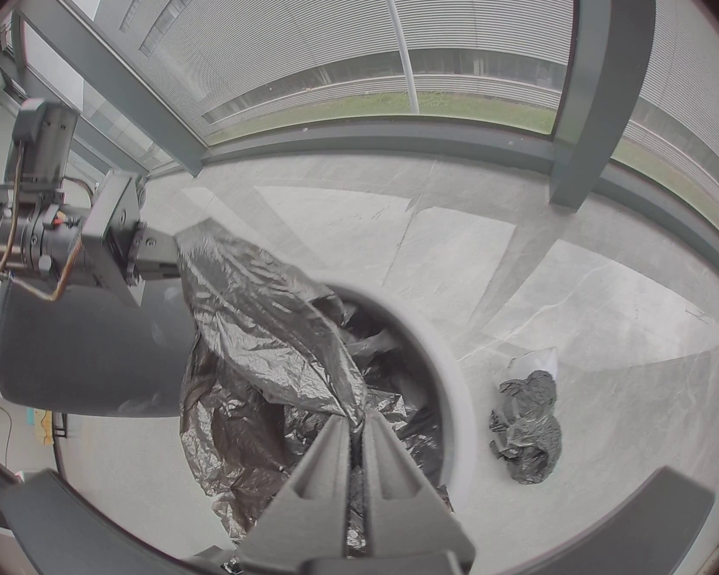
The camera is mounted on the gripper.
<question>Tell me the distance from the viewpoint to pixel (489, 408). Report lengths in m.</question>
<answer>The camera is 0.276 m from pixel (489, 408).</answer>
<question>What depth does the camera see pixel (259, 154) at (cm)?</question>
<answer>I'd estimate 73.1 cm.</answer>
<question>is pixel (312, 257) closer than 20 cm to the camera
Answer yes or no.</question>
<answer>No</answer>
